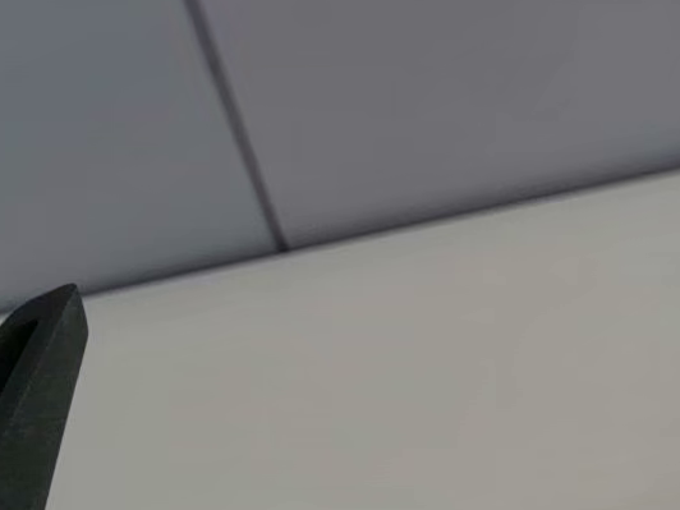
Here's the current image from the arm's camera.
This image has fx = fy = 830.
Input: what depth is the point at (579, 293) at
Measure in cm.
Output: 36.1 centimetres
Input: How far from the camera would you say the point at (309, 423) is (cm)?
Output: 34.1 centimetres
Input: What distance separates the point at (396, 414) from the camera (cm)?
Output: 33.6 centimetres
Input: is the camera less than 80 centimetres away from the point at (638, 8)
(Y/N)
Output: Y
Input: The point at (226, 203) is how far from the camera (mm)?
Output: 384 millimetres
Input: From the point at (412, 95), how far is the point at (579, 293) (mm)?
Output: 112 millimetres
